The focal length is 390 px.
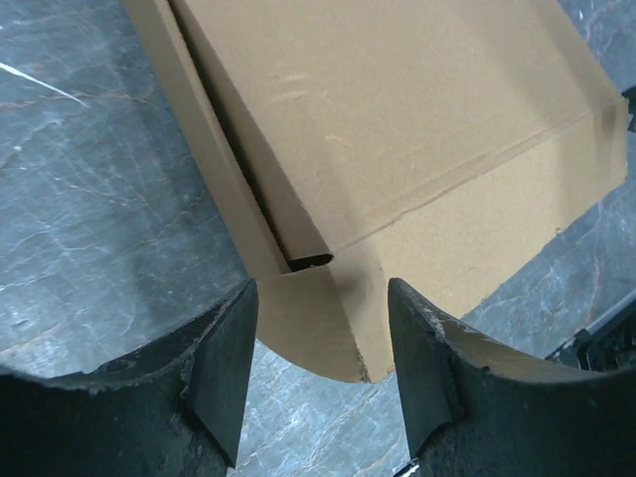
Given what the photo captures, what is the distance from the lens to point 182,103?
196 millimetres

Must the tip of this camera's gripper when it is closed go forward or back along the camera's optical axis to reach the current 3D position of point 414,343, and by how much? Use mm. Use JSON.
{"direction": "back", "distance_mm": 46}

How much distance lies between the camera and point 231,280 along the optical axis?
0.233 meters

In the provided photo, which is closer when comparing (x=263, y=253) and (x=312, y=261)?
(x=312, y=261)

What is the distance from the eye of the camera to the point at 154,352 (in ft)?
0.273

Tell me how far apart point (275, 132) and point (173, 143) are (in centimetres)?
9.9

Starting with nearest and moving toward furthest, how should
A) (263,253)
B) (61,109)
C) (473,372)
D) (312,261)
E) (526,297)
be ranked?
(473,372) < (312,261) < (263,253) < (61,109) < (526,297)

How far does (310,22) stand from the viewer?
0.178m

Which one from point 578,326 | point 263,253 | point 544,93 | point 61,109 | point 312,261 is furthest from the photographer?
point 578,326

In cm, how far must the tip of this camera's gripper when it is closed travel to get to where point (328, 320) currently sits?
1.6

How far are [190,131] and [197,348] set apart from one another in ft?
0.499

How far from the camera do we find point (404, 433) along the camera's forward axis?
28.3cm

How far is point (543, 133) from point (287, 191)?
15.7 cm

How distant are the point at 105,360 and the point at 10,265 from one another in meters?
0.064

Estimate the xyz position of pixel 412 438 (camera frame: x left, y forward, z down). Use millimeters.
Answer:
(-25, 108, 56)

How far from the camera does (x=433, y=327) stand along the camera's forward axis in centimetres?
9.5

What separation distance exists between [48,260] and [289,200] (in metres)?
0.133

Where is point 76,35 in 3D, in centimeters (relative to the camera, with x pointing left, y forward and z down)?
(13.2, 20.4, -10.8)

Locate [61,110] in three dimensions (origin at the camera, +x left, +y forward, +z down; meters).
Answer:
(0.136, 0.199, -0.066)

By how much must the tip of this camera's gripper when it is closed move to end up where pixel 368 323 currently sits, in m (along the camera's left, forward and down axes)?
(-0.020, 0.007, 0.015)

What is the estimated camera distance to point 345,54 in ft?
0.588

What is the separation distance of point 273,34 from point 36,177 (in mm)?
138

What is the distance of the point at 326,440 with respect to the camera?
0.832 ft

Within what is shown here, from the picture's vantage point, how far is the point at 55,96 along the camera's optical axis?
198mm

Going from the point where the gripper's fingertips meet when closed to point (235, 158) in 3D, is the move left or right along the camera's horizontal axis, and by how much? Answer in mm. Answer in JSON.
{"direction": "left", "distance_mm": 37}

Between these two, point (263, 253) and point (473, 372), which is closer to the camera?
point (473, 372)

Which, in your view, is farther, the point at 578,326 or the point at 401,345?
the point at 578,326
